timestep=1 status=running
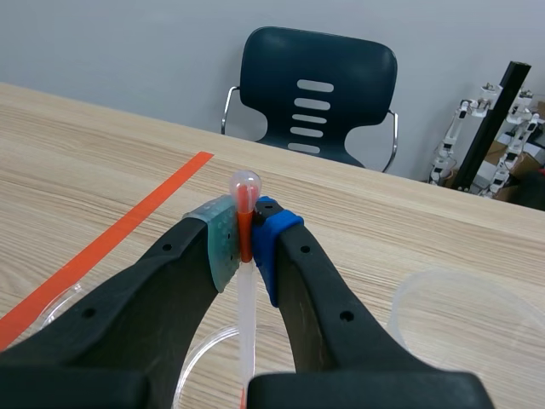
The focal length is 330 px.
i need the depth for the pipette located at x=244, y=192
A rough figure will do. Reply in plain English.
The camera is separated from the pipette located at x=244, y=192 by 0.11 metres.

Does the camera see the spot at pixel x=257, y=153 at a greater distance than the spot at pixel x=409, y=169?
No

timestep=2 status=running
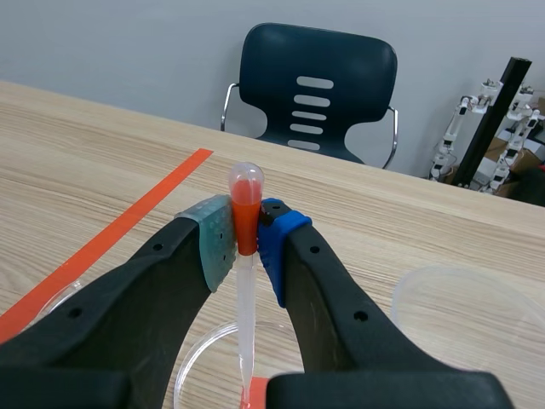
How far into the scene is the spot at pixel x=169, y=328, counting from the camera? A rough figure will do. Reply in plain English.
Measured from the camera, the spot at pixel x=169, y=328 is 0.08 metres away.

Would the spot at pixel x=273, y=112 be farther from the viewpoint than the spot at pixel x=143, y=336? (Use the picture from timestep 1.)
Yes

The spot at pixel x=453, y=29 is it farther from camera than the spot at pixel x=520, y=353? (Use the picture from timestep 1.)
Yes

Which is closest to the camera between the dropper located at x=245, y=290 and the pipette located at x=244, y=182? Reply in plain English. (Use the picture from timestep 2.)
Measured from the camera, the closer of the dropper located at x=245, y=290 and the pipette located at x=244, y=182 is the pipette.

